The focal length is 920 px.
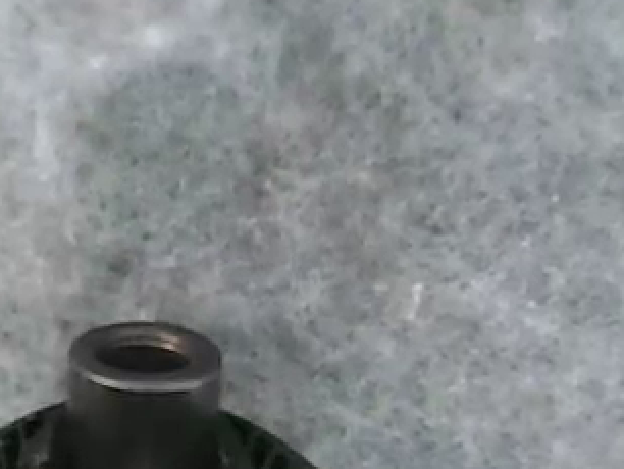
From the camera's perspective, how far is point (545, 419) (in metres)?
0.133

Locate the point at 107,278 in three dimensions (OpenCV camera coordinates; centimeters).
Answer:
(-2.8, 0.6, 12.2)

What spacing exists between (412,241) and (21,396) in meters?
0.058

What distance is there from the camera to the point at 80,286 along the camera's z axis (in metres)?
0.121

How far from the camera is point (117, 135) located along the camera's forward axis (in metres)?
0.119

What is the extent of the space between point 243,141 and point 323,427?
42mm

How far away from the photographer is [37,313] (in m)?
0.121

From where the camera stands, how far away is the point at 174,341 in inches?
4.47

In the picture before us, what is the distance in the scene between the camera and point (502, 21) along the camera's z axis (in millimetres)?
121

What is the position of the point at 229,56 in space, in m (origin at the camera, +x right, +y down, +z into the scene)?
(-0.011, -0.023, 0.118)

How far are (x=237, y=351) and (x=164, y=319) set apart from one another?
1.1cm

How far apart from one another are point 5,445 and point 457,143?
69 millimetres

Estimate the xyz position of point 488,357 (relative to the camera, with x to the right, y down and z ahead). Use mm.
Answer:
(24, 17, 130)

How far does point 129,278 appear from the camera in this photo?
0.400 feet

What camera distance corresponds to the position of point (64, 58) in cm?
11.6

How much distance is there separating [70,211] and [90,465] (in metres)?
0.034

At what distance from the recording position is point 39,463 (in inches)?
4.18
